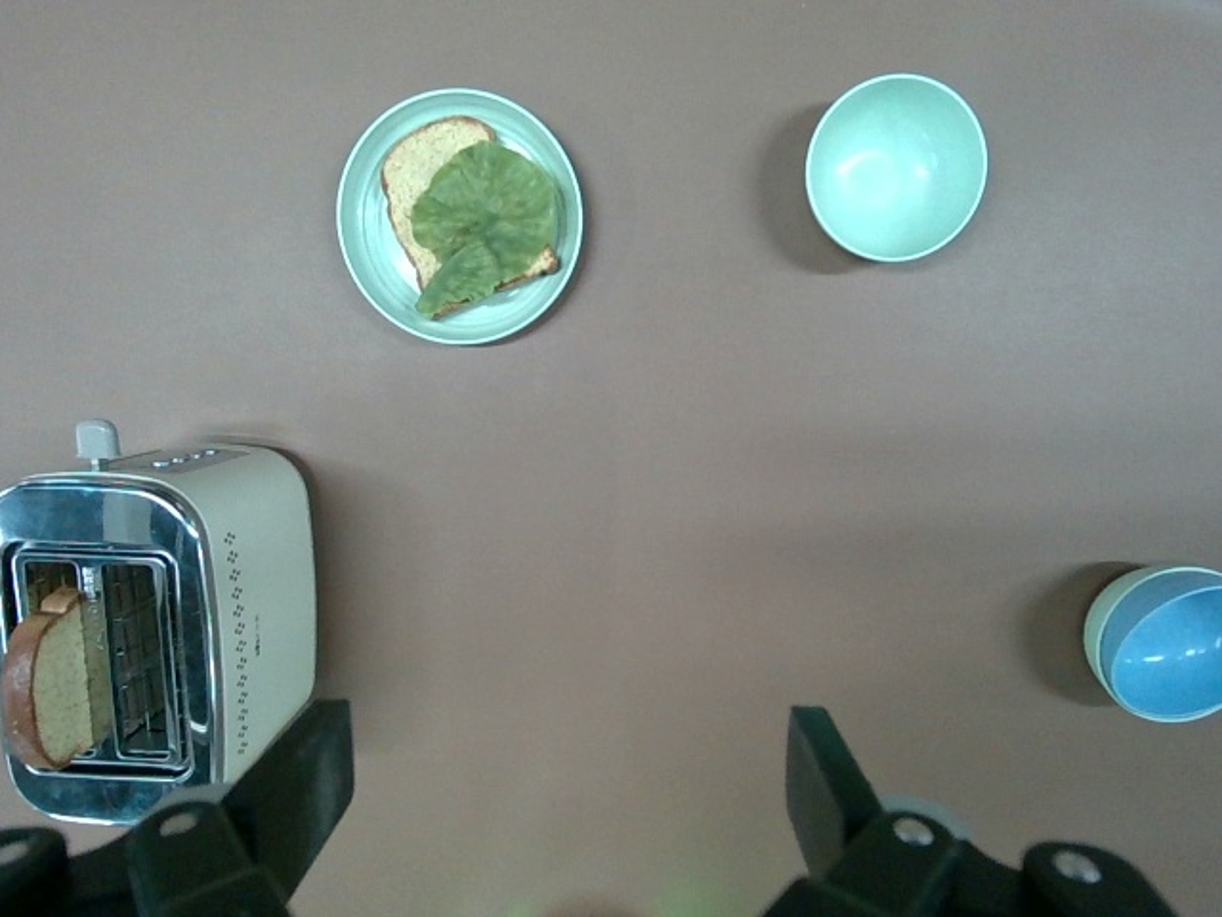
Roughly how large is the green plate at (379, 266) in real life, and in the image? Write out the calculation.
Actual span ≈ 20.0 cm
Opposite edges: (459, 88), (459, 344)
Apparent span = 344 - 88 = 256 px
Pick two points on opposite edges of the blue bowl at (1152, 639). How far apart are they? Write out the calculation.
Actual span ≈ 12.6 cm
Opposite edges: (1153, 568), (1153, 719)
Apparent span = 719 - 568 = 151 px
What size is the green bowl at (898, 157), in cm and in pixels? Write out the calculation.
Actual span ≈ 13.5 cm
Opposite edges: (896, 75), (896, 260)
Apparent span = 260 - 75 = 185 px
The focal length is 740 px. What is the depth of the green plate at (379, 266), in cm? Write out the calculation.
Depth = focal length * actual span / apparent span = 740 * 20.0 / 256 = 57.8 cm
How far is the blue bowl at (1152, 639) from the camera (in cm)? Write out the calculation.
Depth = focal length * actual span / apparent span = 740 * 12.6 / 151 = 61.7 cm
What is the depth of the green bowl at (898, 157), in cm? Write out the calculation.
Depth = focal length * actual span / apparent span = 740 * 13.5 / 185 = 54.0 cm
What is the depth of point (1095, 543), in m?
0.648
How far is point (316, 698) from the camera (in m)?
0.686
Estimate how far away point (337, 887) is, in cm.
72.0
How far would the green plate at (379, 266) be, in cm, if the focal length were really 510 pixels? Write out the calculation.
Depth = focal length * actual span / apparent span = 510 * 20.0 / 256 = 39.8 cm
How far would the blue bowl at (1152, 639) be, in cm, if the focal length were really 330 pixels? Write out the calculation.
Depth = focal length * actual span / apparent span = 330 * 12.6 / 151 = 27.5 cm
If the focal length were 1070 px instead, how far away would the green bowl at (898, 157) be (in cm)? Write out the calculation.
Depth = focal length * actual span / apparent span = 1070 * 13.5 / 185 = 78.1 cm
